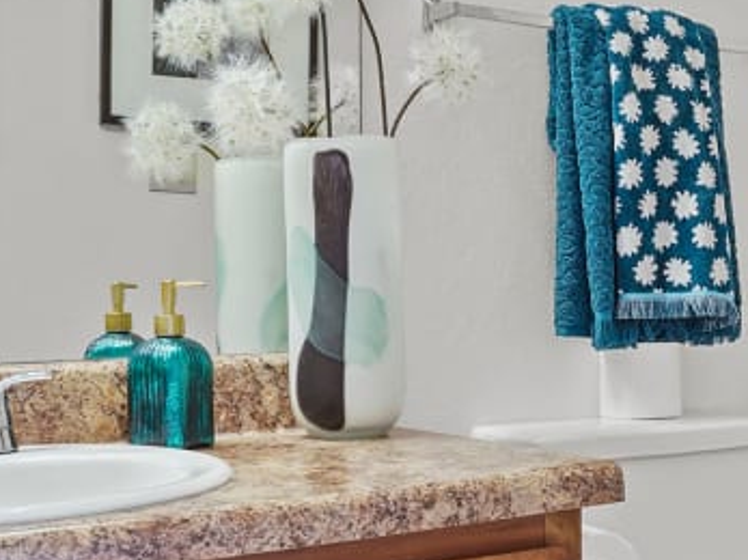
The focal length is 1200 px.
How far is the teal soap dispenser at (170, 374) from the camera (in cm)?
139.4
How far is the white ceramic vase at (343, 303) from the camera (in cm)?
143.4
